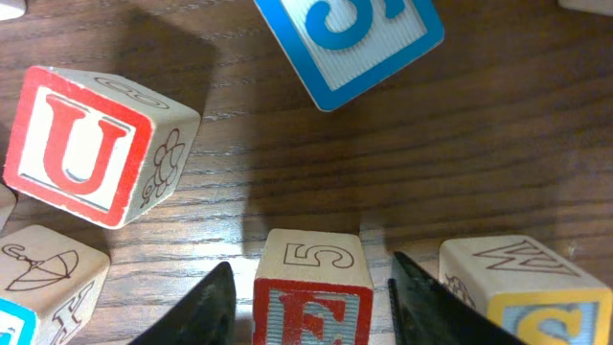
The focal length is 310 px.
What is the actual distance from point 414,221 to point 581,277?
4.3 centimetres

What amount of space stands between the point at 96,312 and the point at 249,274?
0.06 m

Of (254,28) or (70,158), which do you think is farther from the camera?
(254,28)

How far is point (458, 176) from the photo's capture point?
10.0 centimetres

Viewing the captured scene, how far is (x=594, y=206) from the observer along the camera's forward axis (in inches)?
3.97

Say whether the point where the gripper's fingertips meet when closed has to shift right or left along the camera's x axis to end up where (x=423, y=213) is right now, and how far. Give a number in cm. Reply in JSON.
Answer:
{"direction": "right", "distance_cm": 4.0}

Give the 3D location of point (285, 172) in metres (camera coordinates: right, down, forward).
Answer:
(-0.006, 0.000, 0.101)

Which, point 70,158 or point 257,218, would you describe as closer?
point 70,158

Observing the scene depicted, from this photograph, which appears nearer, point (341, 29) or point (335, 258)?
point (341, 29)

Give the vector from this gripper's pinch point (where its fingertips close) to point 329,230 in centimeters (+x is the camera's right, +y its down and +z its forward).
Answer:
(0.9, -1.5, 1.0)

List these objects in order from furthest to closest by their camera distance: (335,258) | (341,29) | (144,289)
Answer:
(144,289) → (335,258) → (341,29)

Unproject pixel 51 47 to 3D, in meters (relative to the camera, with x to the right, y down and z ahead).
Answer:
(-0.078, -0.038, 0.095)

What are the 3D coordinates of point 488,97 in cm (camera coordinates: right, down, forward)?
(5.7, -2.3, 9.4)

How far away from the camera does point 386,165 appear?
0.327 feet

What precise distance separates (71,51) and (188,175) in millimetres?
52

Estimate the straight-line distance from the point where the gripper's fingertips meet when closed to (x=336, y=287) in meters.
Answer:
0.02

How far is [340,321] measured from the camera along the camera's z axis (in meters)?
0.08

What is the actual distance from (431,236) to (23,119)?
0.12 m

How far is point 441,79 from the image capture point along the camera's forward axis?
0.09m

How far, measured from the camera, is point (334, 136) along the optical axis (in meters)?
0.10

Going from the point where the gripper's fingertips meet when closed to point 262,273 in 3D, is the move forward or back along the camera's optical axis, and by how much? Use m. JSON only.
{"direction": "back", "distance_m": 0.017}

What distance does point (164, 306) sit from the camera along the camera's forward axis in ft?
0.37

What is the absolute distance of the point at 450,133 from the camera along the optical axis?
9.7 cm

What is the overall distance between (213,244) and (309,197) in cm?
3.8

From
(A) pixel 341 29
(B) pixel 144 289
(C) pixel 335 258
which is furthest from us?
(B) pixel 144 289

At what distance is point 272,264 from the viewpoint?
0.08m

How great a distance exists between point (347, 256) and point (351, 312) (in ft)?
0.05
